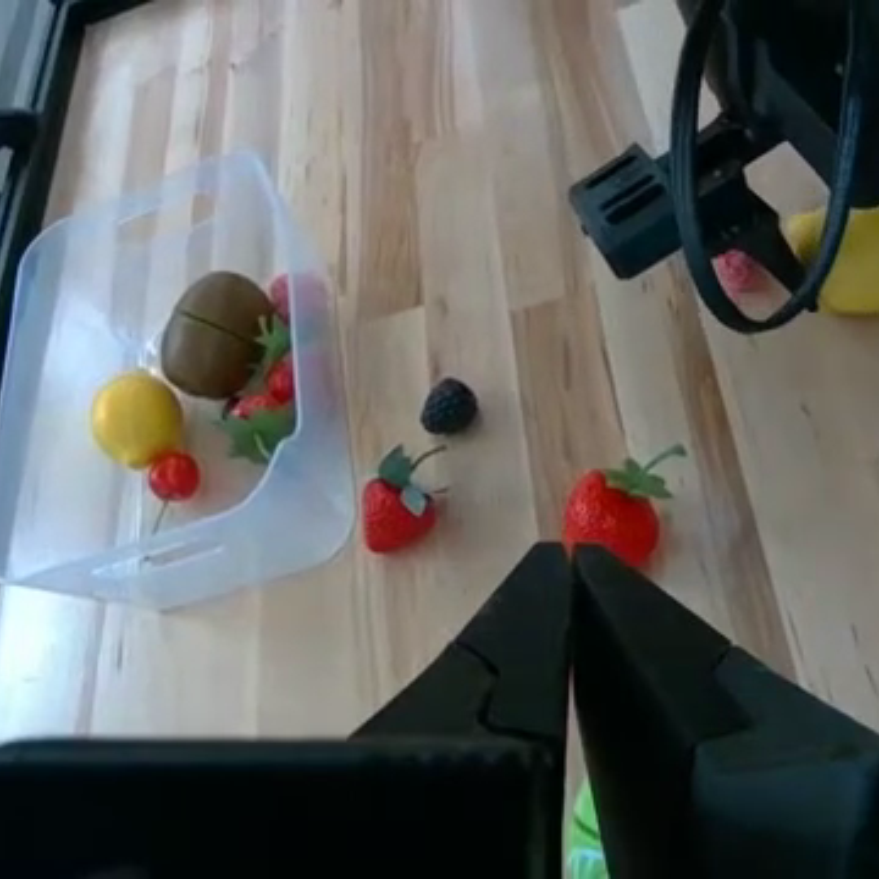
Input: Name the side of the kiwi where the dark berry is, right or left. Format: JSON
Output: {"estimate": "right"}
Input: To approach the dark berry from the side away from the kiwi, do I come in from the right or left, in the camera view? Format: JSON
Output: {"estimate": "right"}
